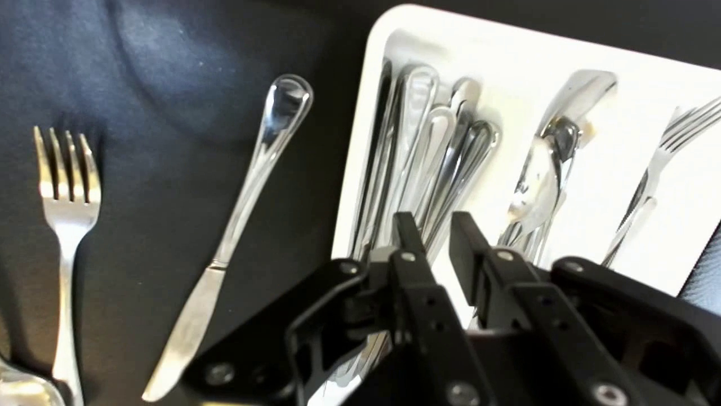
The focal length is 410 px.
### what is distance of the tray seen at (x=507, y=45) to the camera
Answer in centimeters. Number only.
20.8

### what is distance of the point at (x=188, y=273) to the camera
Answer in centimeters. Number only.
24.5

### what is distance of the point at (x=231, y=308) to the camera
Answer in centimeters. Number only.
26.3

### what is distance of the point at (x=557, y=149) to the camera
Answer in centimeters. Number only.
27.3

